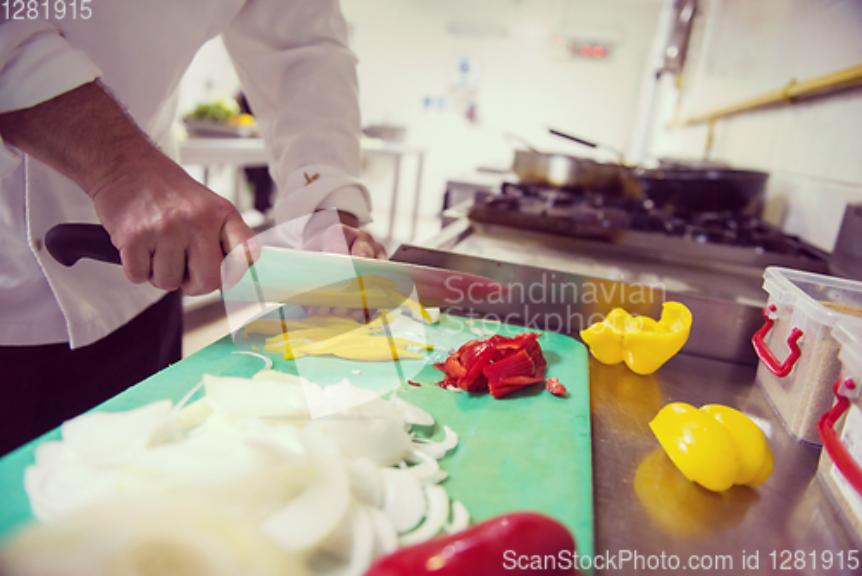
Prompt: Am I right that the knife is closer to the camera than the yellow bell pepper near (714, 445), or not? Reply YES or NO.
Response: NO.

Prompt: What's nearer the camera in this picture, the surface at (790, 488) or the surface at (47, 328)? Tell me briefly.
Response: Going with the surface at (790, 488).

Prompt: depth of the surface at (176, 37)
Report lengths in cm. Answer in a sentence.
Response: The camera is 58.2 cm from the surface at (176, 37).

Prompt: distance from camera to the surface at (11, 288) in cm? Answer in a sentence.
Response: It's roughly 56.6 cm from the lens.

